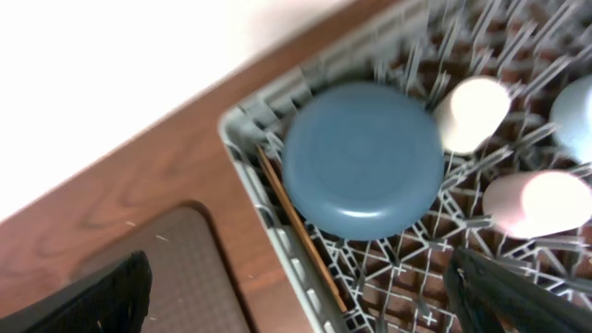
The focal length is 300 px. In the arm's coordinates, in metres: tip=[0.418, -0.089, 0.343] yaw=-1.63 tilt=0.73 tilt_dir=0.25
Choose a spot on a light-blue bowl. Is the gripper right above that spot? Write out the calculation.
Light-blue bowl: at (363, 166)
Where the gripper would land: (358, 253)
Gap right in the picture ≈ 0.014 m
Gap up in the picture ≈ 0.094 m
Picture right, in the arm's axes = (cos(yaw), sin(yaw)) = (cos(-1.63), sin(-1.63)) = (-0.059, -0.998)
Picture up, in the arm's axes = (-sin(yaw), cos(yaw)) = (0.998, -0.059)
Move = gap right × picture right + gap up × picture up = 0.014 × (-0.059, -0.998) + 0.094 × (0.998, -0.059) = (0.093, -0.020) m
Goal = tip + move = (0.418, -0.089) + (0.093, -0.020) = (0.511, -0.109) m
Length of the move = √(0.093² + (-0.020)²) = 0.095 m
Lined up (within 0.02 m)? 0.095 ≥ 0.02, so no
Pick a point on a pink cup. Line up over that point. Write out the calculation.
Pink cup: at (537, 202)
Where the gripper would land: (358, 253)
Gap right in the picture ≈ 0.175 m
Gap up in the picture ≈ 0.051 m
Picture right, in the arm's axes = (cos(yaw), sin(yaw)) = (cos(-1.63), sin(-1.63)) = (-0.059, -0.998)
Picture up, in the arm's axes = (-sin(yaw), cos(yaw)) = (0.998, -0.059)
Move = gap right × picture right + gap up × picture up = 0.175 × (-0.059, -0.998) + 0.051 × (0.998, -0.059) = (0.041, -0.178) m
Goal = tip + move = (0.418, -0.089) + (0.041, -0.178) = (0.459, -0.267) m
Length of the move = √(0.041² + (-0.178)²) = 0.183 m
Lined up before the move (within 0.02 m)? 0.183 ≥ 0.02, so no
